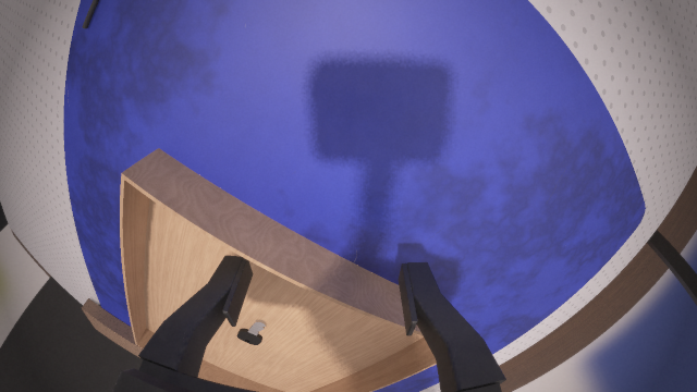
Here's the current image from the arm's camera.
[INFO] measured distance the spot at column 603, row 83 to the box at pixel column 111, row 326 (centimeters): 49.1
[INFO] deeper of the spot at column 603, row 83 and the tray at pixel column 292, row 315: tray at pixel column 292, row 315
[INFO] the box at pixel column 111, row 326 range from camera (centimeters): 20.4
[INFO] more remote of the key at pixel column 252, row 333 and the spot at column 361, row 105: key at pixel column 252, row 333
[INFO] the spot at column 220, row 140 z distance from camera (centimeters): 10.1
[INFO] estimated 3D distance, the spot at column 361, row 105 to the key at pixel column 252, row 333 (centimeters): 17.4
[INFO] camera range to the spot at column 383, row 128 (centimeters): 9.7
